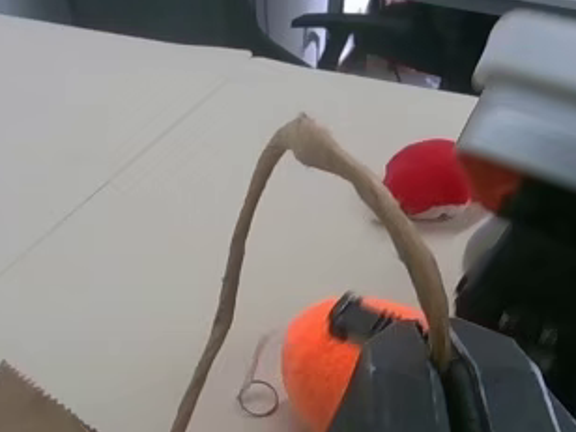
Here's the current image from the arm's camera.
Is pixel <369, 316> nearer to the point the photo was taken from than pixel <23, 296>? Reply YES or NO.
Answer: YES
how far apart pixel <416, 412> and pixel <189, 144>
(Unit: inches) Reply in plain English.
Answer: Close to 20.9 inches.
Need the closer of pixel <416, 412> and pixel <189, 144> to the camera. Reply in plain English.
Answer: That would be pixel <416, 412>.
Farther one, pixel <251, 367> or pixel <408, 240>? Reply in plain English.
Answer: Pixel <251, 367> is the more distant one.
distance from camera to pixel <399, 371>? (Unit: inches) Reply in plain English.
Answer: Depth: 3.0 inches.
